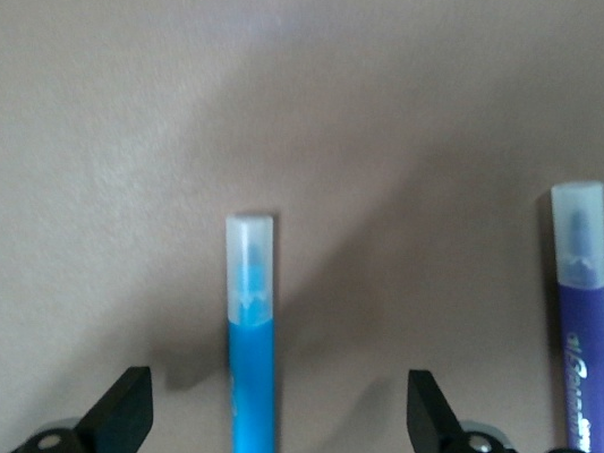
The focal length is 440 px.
How far should the hand move laterally to line up with the blue marker located at (578, 202) in centimetres?
10.1 centimeters to the right.

